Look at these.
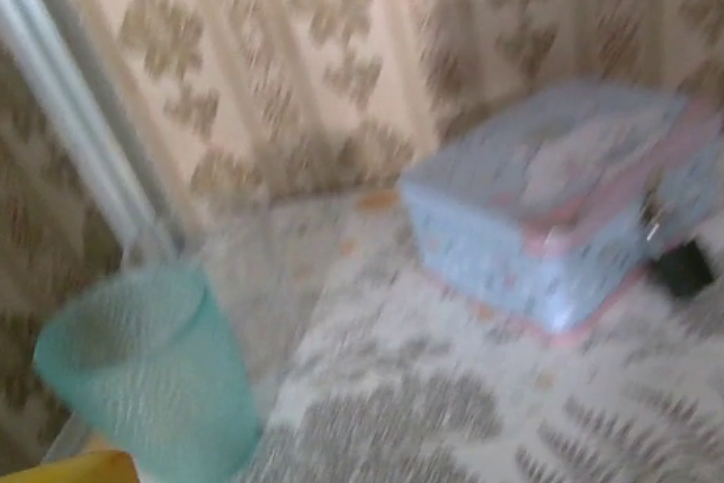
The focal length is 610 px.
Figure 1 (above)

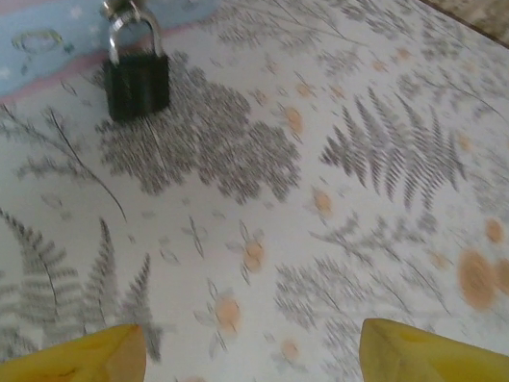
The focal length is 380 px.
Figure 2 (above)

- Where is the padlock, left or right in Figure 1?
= right
